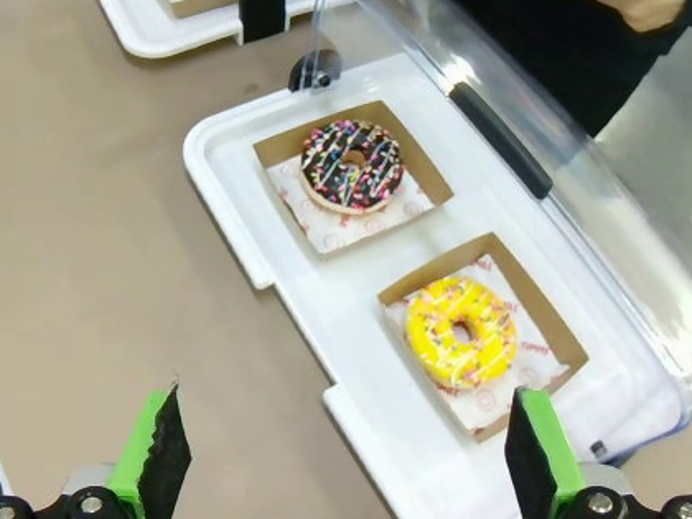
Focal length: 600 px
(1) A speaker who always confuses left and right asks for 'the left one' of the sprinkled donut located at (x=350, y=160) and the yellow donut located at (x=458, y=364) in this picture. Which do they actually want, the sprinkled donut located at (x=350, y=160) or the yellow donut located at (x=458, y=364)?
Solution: the yellow donut
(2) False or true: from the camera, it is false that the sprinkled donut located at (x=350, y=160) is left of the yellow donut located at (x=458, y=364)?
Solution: false
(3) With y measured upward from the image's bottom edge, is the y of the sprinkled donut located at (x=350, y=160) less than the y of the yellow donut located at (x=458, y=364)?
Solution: no
